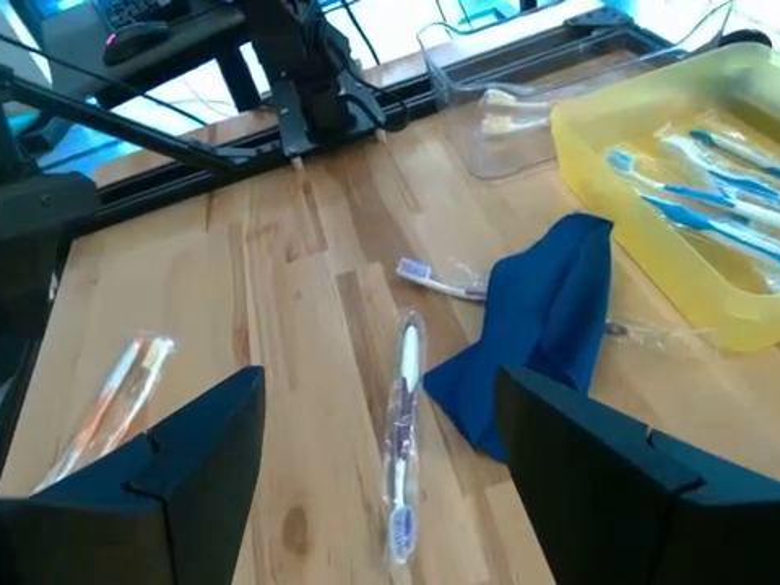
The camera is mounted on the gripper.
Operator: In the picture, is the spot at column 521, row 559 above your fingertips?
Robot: no
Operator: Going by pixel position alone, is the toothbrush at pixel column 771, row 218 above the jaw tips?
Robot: yes
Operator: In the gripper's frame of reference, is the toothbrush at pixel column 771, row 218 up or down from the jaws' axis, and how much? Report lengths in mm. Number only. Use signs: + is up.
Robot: -25
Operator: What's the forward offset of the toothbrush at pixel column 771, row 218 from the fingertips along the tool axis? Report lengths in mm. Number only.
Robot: 273
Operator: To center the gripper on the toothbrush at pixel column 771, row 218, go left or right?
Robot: right
